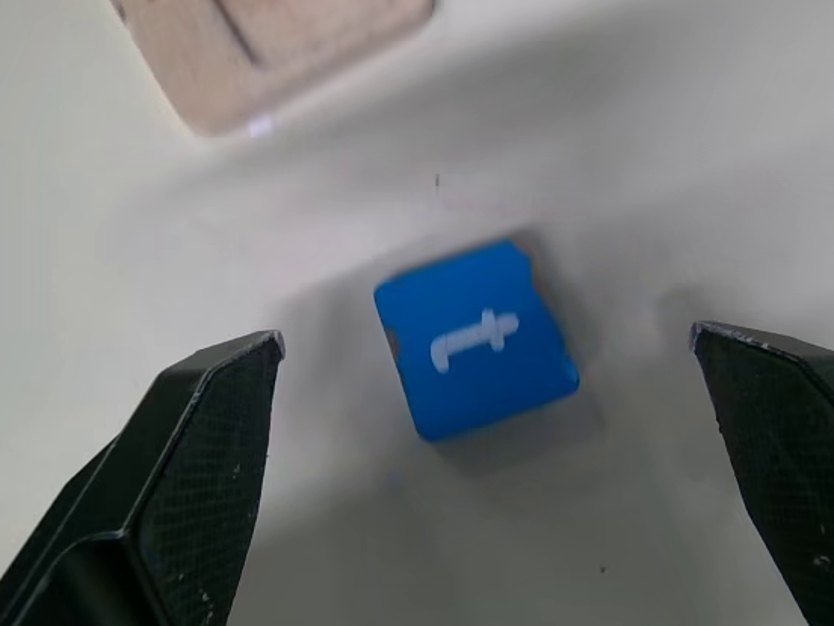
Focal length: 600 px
From the image, the width of the blue block is estimated at 3 centimetres.
The estimated depth of the blue block from the camera is 11 centimetres.
